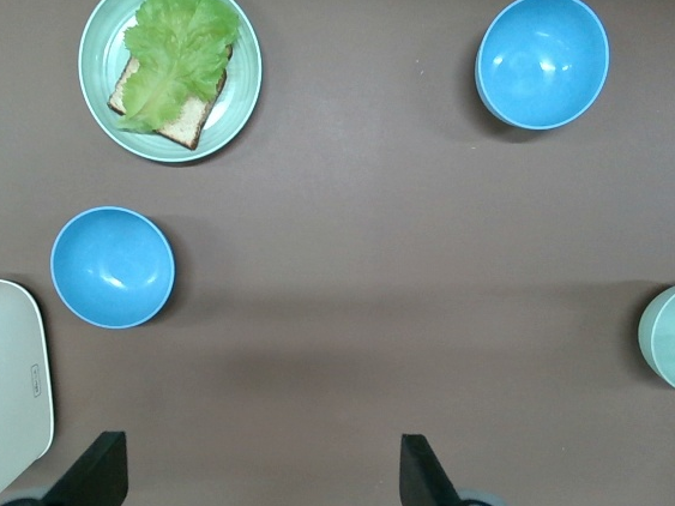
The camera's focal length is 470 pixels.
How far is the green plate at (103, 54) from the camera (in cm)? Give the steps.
Actual span: about 19.7 cm
Opposite edges: (78, 69), (260, 69)
Span in the image = 260 - 78 = 182 px
Depth = focal length * actual span / span in the image = 470 * 19.7 / 182 = 50.9 cm
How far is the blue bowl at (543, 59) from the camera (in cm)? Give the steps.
Actual span: about 13.2 cm
Opposite edges: (486, 32), (599, 89)
Span in the image = sqrt((599 - 486)^2 + (89 - 32)^2) = 127 px
Depth = focal length * actual span / span in the image = 470 * 13.2 / 127 = 48.9 cm
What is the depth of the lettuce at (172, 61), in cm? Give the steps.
Actual span: about 9.4 cm
Opposite edges: (132, 55), (222, 70)
Span in the image = sqrt((222 - 132)^2 + (70 - 55)^2) = 91 px
Depth = focal length * actual span / span in the image = 470 * 9.4 / 91 = 48.5 cm
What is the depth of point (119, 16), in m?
0.505
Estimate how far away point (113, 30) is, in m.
0.508
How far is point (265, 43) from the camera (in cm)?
51.9
